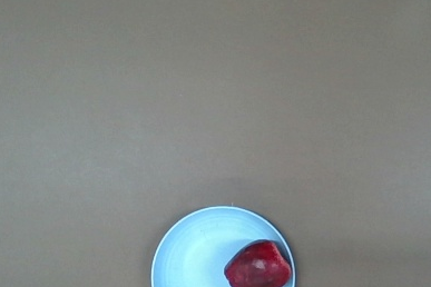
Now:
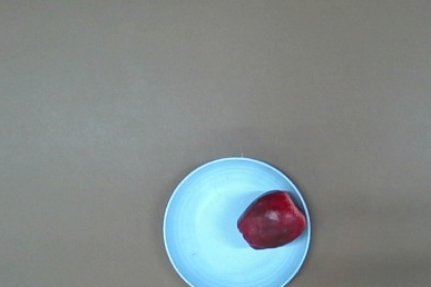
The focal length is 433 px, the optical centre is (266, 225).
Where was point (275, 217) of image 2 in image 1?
[262, 266]
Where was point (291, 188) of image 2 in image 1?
[278, 238]
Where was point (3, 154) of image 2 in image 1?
out of view
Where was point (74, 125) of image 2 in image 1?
[71, 167]
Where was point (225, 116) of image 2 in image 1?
[218, 166]
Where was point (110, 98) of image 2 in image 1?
[109, 143]
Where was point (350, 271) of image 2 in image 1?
out of view
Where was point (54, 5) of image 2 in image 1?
[62, 55]
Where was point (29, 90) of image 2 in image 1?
[30, 132]
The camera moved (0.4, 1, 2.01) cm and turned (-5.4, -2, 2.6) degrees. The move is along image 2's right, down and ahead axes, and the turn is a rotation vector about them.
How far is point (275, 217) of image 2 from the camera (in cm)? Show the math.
In image 1: (262, 266)
Lens distortion: small
Corrected for the turn = (262, 266) rotated by (5.4, 2, -2.6) degrees = (278, 225)
Shift in y = 225 - 217 = 8 px, too small to triangulate
Estimated depth: about 53.4 cm
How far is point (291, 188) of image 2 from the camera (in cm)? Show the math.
In image 1: (278, 238)
Lens distortion: small
Corrected for the turn = (278, 238) rotated by (5.4, 2, -2.6) degrees = (293, 196)
Shift in y = 196 - 188 = 8 px, too small to triangulate
Estimated depth: about 58.1 cm
